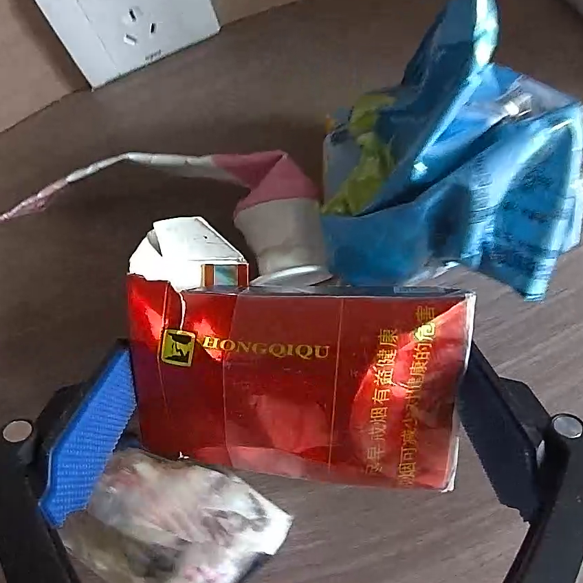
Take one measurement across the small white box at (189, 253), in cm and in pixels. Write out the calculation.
Physical size: about 3.0 cm
Edges: (129, 259), (237, 249)
Size in the image = sqrt((237 - 129)^2 + (259 - 249)^2) = 108 px
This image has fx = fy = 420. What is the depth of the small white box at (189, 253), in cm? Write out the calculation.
Depth = focal length * physical size / size in the image = 420 * 3.0 / 108 = 11.7 cm
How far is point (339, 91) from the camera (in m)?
0.192
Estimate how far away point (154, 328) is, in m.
0.101
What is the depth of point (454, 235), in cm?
10.0
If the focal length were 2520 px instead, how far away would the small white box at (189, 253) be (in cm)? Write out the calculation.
Depth = focal length * physical size / size in the image = 2520 * 3.0 / 108 = 70.0 cm
